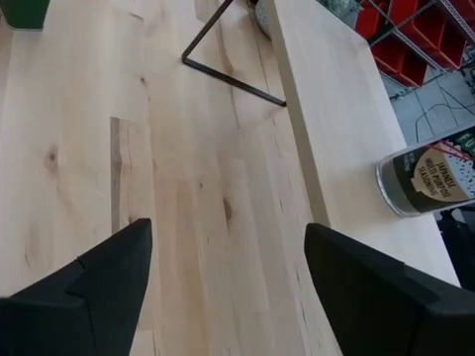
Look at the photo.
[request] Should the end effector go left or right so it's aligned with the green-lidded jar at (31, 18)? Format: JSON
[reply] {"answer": "left"}
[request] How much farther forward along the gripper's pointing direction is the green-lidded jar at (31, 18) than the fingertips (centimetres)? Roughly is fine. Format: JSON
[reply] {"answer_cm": 22}
